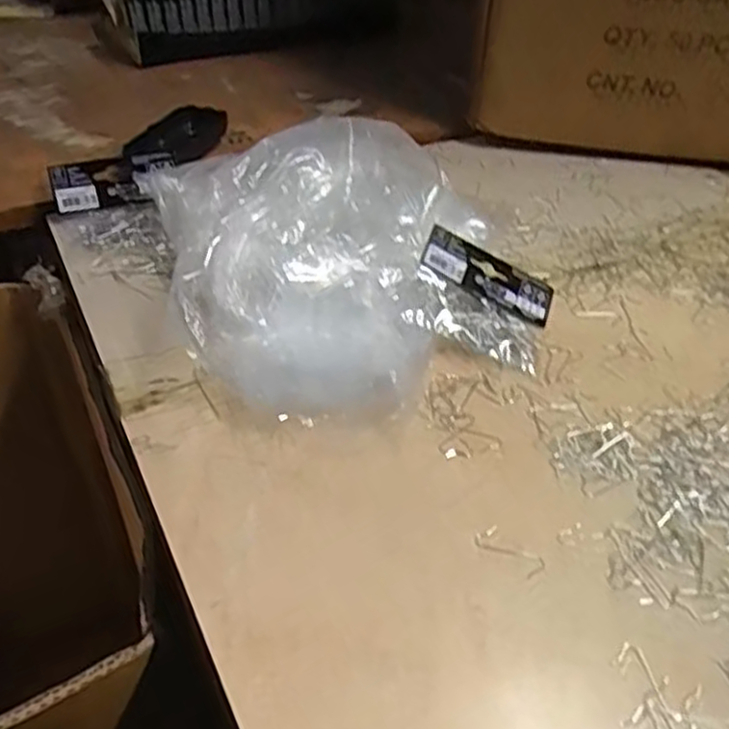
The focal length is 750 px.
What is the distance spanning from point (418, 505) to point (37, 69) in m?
0.656

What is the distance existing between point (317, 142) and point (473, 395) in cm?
21.5

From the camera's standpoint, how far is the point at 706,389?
47.5 cm

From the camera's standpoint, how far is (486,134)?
72.9cm

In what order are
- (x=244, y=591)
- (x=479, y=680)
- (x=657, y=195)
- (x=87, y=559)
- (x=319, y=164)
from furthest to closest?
1. (x=87, y=559)
2. (x=657, y=195)
3. (x=319, y=164)
4. (x=244, y=591)
5. (x=479, y=680)

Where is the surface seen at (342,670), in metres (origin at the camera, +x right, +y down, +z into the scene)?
(-0.010, 0.133, 0.326)

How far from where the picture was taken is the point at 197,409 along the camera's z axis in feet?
1.483

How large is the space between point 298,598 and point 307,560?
0.021 m

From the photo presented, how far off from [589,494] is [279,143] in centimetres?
31.1

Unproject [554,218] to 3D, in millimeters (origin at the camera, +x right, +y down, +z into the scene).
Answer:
(161, -124, 643)

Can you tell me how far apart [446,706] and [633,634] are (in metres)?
0.095

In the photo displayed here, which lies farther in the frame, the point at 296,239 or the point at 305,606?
the point at 296,239

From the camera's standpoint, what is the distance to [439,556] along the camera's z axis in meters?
0.374

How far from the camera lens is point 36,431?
0.676 m

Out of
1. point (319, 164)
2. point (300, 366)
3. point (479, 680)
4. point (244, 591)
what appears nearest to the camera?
point (479, 680)

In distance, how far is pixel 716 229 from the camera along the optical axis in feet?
2.077

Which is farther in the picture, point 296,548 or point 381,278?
point 381,278

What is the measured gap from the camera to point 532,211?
0.647 m

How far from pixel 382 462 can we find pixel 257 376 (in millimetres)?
101

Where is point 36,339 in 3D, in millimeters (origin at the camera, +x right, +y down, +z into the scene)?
(-268, -20, 617)

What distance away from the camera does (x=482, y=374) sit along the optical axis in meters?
0.479

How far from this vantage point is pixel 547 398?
1.538 ft

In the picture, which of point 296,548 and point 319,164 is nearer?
point 296,548
